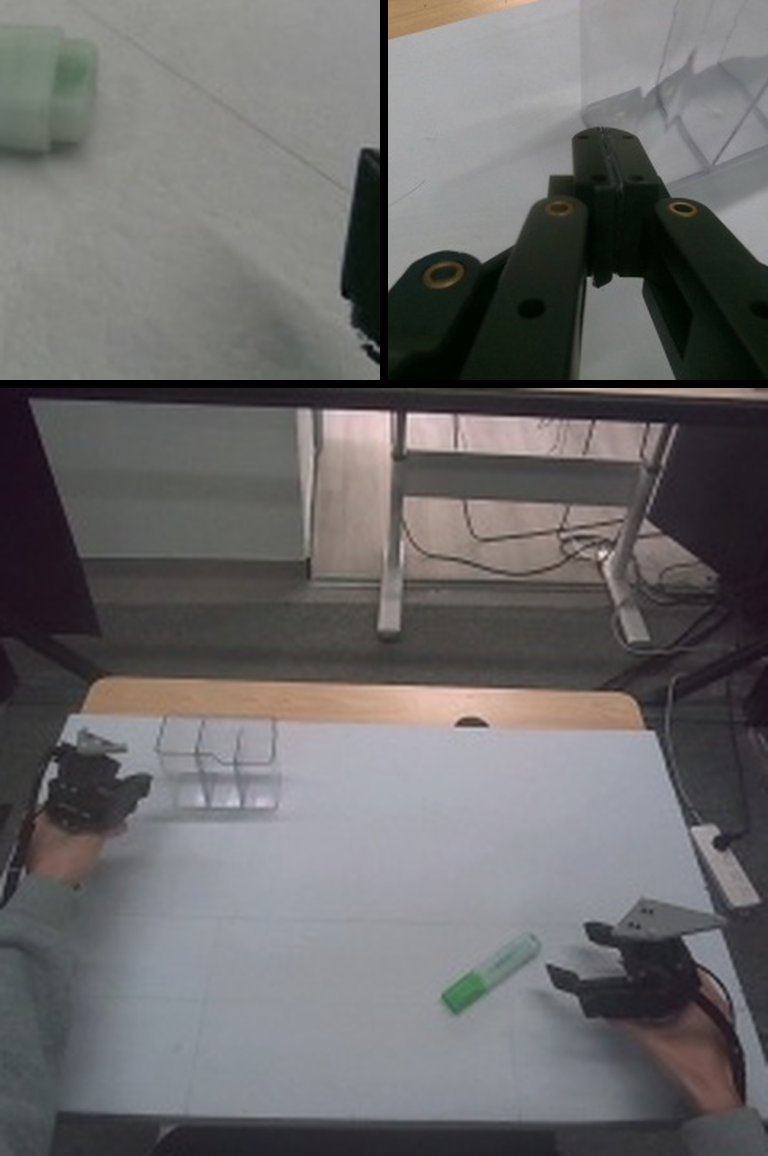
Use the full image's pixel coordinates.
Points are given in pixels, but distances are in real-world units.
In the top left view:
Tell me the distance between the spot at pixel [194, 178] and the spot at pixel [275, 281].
25 millimetres
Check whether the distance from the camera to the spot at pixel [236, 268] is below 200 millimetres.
Yes
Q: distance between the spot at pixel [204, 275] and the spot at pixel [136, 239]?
14 millimetres
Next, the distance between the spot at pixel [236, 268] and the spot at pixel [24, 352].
41 millimetres
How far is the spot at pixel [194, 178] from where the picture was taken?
141 millimetres
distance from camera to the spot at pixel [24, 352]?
118 millimetres
